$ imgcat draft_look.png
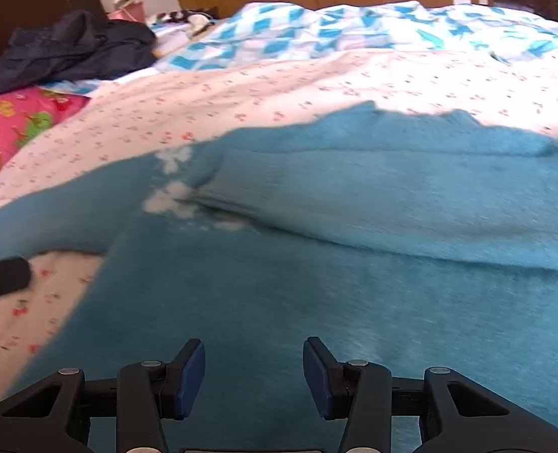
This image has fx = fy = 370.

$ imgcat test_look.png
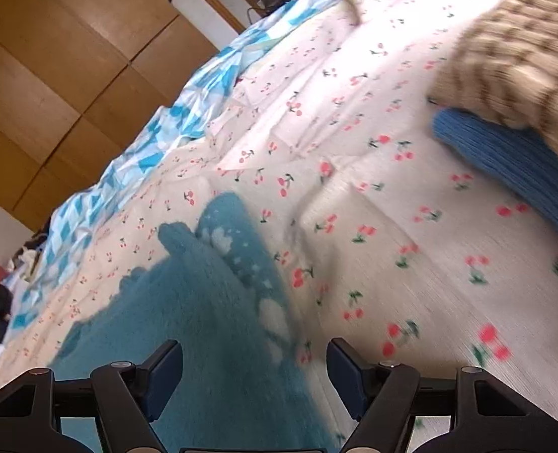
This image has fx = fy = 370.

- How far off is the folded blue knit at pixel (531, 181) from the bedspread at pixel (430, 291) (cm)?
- approx 5.8 cm
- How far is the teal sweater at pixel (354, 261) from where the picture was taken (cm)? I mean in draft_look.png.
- 22.9 cm.
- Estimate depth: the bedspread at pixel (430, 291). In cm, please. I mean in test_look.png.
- About 13.2 cm.
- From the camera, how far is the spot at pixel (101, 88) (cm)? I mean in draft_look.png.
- The spot at pixel (101, 88) sits about 68.5 cm away.
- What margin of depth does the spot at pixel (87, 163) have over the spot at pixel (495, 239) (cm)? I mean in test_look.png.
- It's 189.4 cm deeper.
